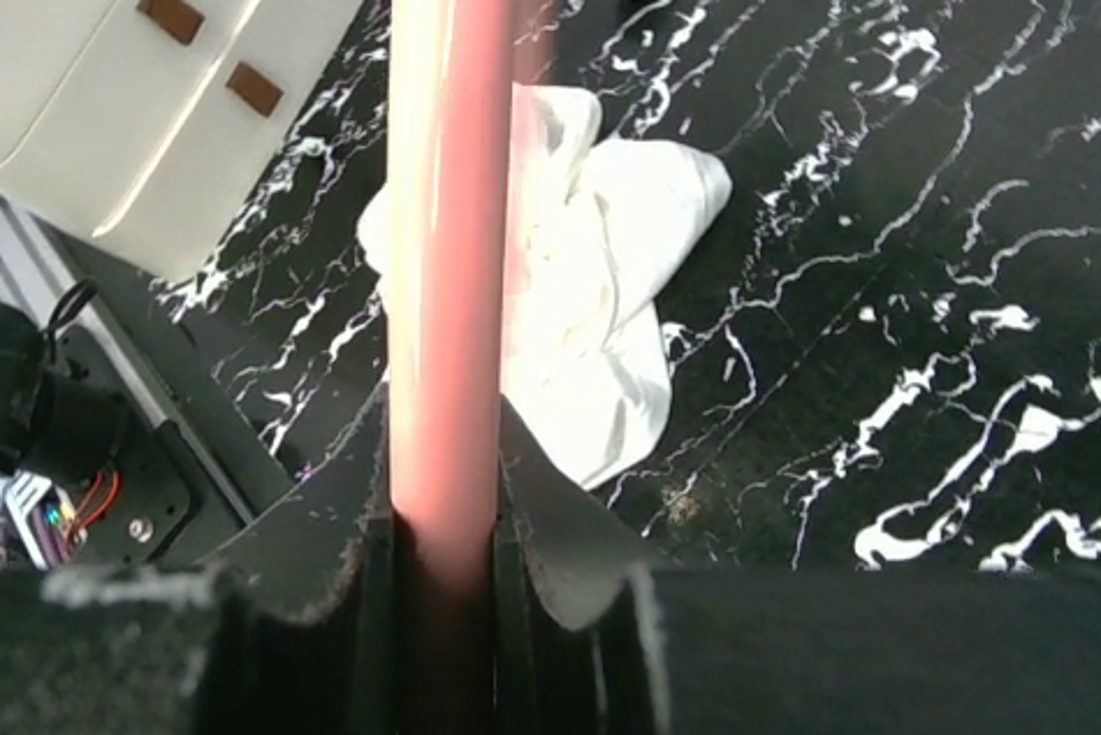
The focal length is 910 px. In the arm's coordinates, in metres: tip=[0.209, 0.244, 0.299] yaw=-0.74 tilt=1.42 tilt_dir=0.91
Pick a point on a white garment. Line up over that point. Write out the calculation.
White garment: at (610, 219)
Where the gripper would land: (770, 650)
Offset right in the image ≈ -0.036 m
Offset up in the image ≈ 0.203 m
Image right, in the arm's axes = (cos(yaw), sin(yaw)) = (cos(-0.74), sin(-0.74)) = (0.738, -0.674)
Image up, in the arm's axes = (-sin(yaw), cos(yaw)) = (0.674, 0.738)
Move = offset right × image right + offset up × image up = -0.036 × (0.738, -0.674) + 0.203 × (0.674, 0.738) = (0.110, 0.174) m
Target = tip + move = (0.209, 0.244) + (0.110, 0.174) = (0.319, 0.418) m
Length of the move = √(0.110² + 0.174²) = 0.206 m
Lined up to begin with (within 0.02 m)? 0.206 ≥ 0.02, so no
